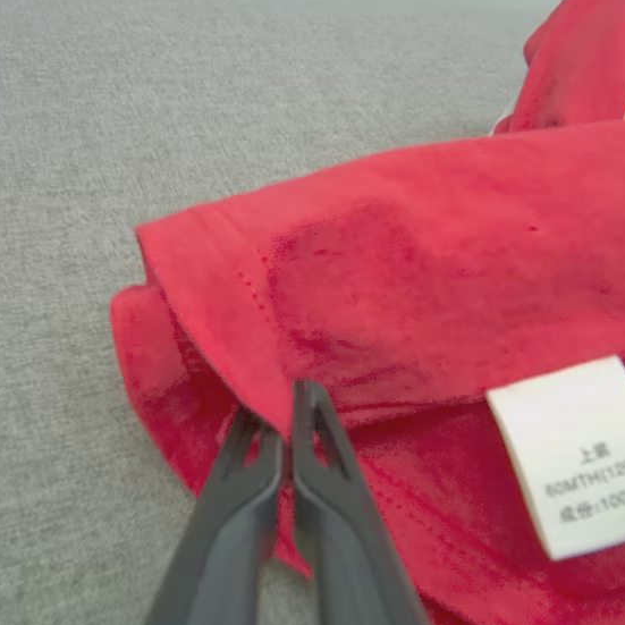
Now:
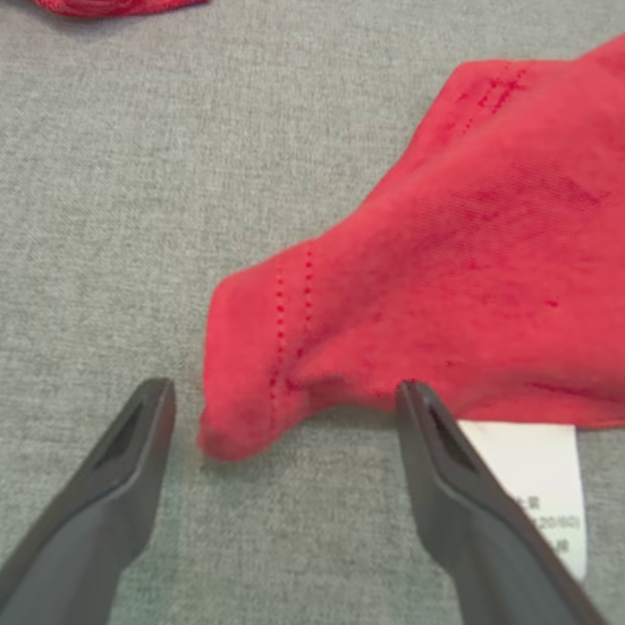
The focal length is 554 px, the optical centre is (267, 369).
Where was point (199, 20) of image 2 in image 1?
out of view
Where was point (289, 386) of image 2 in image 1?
moved
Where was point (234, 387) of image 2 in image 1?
moved
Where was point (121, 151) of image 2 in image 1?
out of view
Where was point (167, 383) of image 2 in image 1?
moved
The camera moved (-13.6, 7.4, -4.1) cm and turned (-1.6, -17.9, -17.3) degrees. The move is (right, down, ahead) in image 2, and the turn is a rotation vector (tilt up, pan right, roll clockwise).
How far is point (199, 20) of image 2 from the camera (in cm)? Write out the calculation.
Match in image 1: out of view, so can't triangulate
Depth ~ 18.0 cm
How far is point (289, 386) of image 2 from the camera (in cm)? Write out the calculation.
Match in image 1: it moved, so can't triangulate
Depth ~ 10.3 cm
